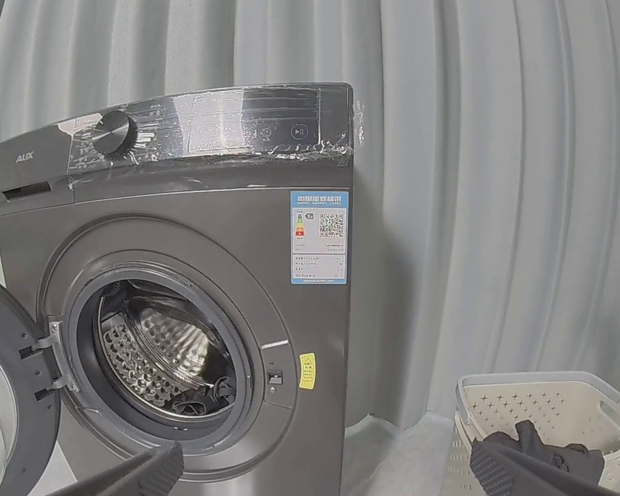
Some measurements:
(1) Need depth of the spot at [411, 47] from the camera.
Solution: About 726 mm.
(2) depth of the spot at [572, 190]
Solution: About 775 mm.
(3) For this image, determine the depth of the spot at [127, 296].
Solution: About 713 mm.
